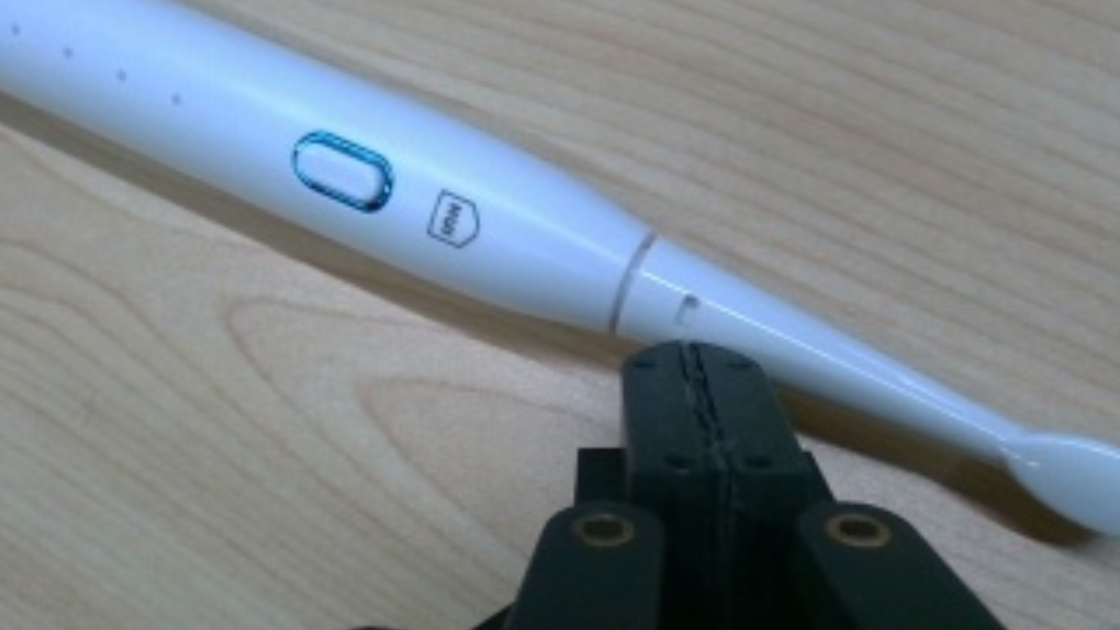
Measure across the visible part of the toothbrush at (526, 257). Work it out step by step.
Physical span ≈ 2.2 cm
Endpoints: (504, 308), (563, 173)
Apparent span = sqrt((563 - 504)^2 + (308 - 173)^2) = 147 px
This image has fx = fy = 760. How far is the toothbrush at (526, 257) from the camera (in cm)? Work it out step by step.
Distance = focal length * physical span / apparent span = 760 * 2.2 / 147 = 11.4 cm
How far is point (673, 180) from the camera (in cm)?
13.0
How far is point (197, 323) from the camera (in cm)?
12.6
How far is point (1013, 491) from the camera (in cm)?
11.4
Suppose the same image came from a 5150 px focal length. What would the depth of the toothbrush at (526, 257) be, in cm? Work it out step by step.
Distance = focal length * physical span / apparent span = 5150 * 2.2 / 147 = 77.1 cm
